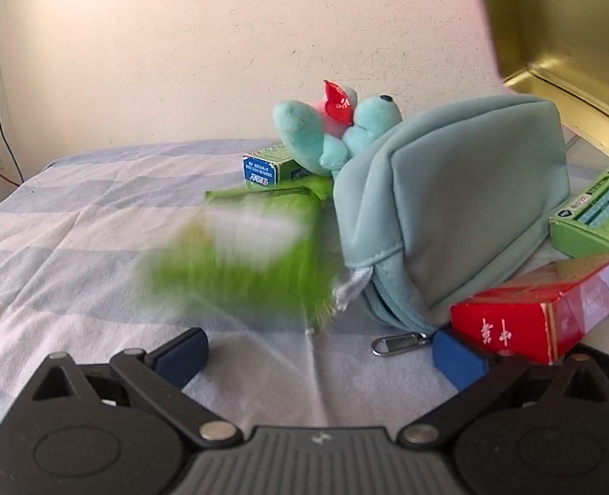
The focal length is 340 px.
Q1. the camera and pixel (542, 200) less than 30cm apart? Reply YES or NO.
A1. YES.

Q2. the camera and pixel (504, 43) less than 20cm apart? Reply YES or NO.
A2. NO.

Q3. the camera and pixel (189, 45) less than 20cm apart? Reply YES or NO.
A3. NO.

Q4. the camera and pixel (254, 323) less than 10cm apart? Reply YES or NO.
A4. NO.

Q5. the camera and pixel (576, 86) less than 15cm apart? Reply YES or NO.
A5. NO.

